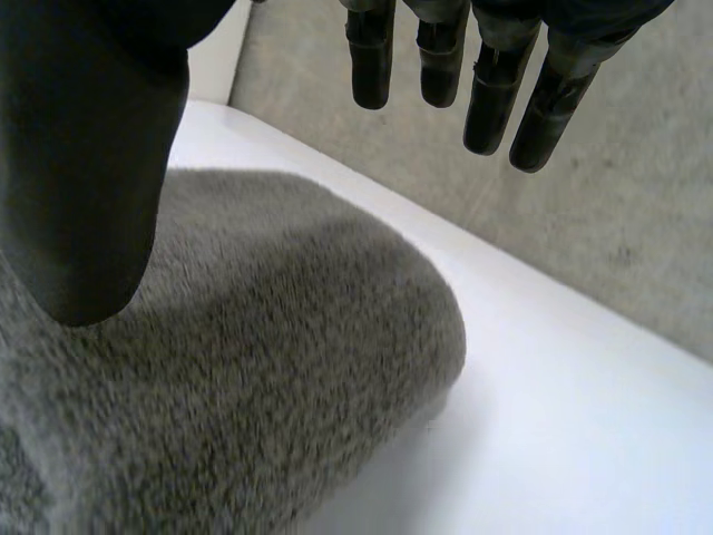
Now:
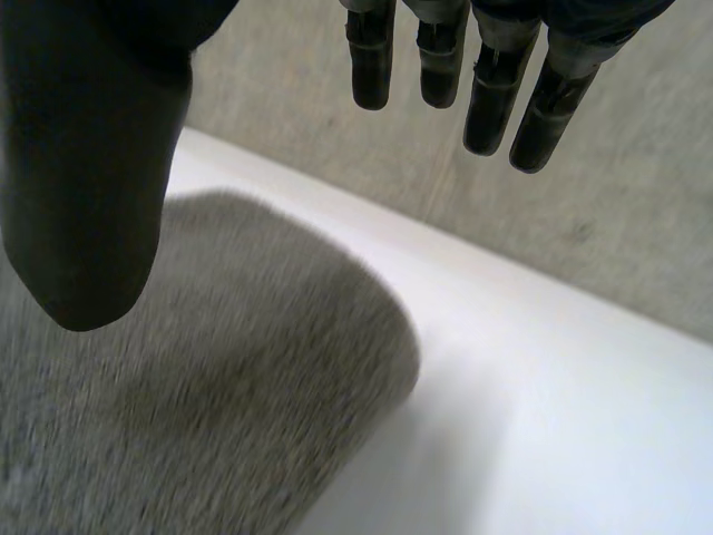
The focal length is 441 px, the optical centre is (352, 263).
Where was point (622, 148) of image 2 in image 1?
[681, 175]
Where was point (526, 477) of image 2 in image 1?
[557, 491]
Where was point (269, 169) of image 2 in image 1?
[315, 159]
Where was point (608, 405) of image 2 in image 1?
[643, 431]
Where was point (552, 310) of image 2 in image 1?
[589, 330]
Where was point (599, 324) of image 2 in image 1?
[637, 351]
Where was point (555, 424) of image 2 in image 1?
[588, 442]
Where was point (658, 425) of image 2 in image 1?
[695, 459]
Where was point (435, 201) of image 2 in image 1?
[478, 208]
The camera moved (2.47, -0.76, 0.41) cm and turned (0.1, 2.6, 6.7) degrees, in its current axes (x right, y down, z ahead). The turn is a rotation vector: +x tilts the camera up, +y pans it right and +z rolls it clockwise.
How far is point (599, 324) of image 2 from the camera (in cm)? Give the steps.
Match in image 1: (637, 351)
Lens distortion: small
Corrected for the turn = (637, 351) rotated by (-0.1, -2.6, -6.7) degrees = (618, 318)
Shift in x = 618 - 599 = 19 px
Pixels from centre = 618 - 352 = 266 px
Depth = (focal length * move right - pixels from centre * move ahead) / shift = (441 * 2.47 - 266 * 0.41) / 19 = (1089.27 - 109.06) / 19 = 980.21 / 19 = 51.6 cm
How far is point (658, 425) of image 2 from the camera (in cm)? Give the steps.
Match in image 1: (695, 459)
Lens distortion: small
Corrected for the turn = (695, 459) rotated by (-0.1, -2.6, -6.7) degrees = (684, 414)
Shift in x = 684 - 658 = 26 px
Pixels from centre = 684 - 352 = 332 px
Depth = (focal length * move right - pixels from centre * move ahead) / shift = (441 * 2.47 - 332 * 0.41) / 26 = (1089.27 - 136.12) / 26 = 953.15 / 26 = 36.7 cm
